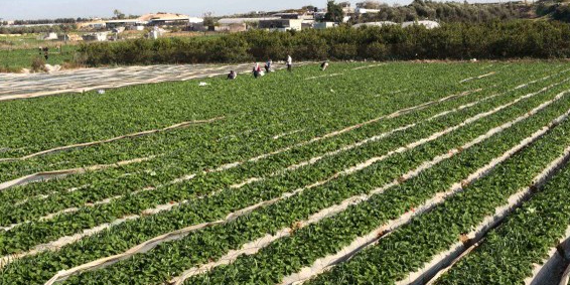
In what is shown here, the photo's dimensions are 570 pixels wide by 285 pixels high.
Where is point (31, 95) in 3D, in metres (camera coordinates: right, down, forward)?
(-12.12, -2.27, 28.31)

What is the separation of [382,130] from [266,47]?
38.4 meters

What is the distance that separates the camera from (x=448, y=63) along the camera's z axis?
1670 inches

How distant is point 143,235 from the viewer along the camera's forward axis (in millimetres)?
9412

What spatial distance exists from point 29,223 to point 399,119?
40.8ft

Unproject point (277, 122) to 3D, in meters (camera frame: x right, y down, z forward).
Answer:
(-0.25, -0.66, 19.31)

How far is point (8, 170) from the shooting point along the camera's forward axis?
547 inches

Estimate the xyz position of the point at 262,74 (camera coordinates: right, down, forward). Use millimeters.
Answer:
(-1357, -4100, 35490)

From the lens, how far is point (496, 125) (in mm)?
17892

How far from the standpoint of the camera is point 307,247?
871 centimetres

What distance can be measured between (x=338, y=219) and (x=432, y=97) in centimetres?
1597

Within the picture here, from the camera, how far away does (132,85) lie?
32.7 m

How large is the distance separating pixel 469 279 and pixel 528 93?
19404mm

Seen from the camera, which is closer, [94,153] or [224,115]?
[94,153]

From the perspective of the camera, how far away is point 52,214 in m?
10.9

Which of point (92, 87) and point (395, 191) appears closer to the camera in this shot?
point (395, 191)

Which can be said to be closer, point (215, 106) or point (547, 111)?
point (547, 111)

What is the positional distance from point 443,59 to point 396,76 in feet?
52.5

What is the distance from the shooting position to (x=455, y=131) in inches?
666

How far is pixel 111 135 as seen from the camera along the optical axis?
58.3 ft

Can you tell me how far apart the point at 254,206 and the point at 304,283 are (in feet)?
11.3

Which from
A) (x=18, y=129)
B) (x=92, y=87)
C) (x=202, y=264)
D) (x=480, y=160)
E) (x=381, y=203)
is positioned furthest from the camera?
(x=92, y=87)

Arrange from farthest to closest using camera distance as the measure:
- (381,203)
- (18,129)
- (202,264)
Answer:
(18,129), (381,203), (202,264)
